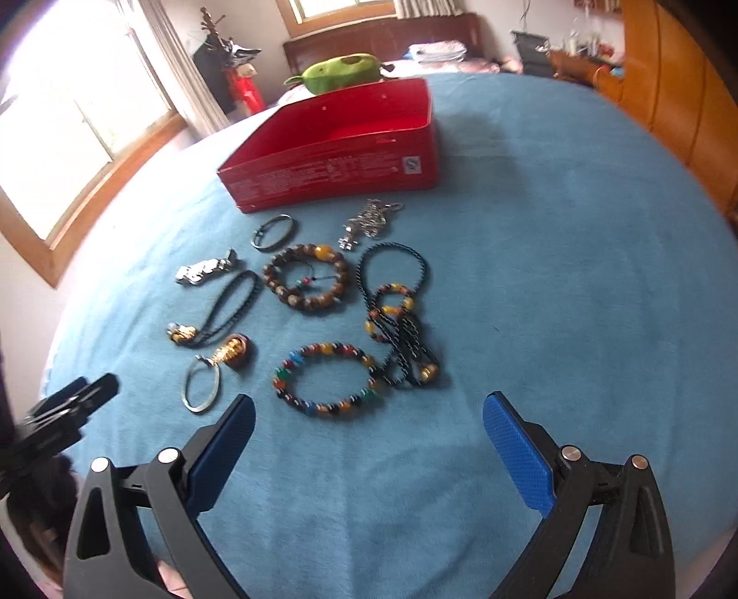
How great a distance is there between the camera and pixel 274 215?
0.299 meters

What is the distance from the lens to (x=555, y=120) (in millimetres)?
305

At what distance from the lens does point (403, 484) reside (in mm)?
142

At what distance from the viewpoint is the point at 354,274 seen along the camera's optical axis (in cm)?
22.5

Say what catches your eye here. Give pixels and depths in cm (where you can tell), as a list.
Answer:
- multicoloured bead bracelet (328, 378)
- tangled black cord (397, 323)
- red box (342, 152): 23.7 cm

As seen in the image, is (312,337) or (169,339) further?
(169,339)

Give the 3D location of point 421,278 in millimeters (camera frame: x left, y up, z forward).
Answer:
(-39, 26, 207)

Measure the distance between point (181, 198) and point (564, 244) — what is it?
2.006 feet

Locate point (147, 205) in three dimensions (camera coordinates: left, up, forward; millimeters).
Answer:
(563, 276, 518)

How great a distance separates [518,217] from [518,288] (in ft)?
0.260

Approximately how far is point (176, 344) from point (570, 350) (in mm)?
342

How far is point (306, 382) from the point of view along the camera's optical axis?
18.8 cm

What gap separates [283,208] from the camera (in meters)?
0.302

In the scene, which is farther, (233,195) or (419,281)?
(233,195)

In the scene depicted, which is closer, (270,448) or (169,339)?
(270,448)

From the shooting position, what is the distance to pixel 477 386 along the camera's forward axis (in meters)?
0.161

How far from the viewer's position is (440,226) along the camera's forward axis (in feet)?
0.756

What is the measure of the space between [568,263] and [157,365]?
395mm
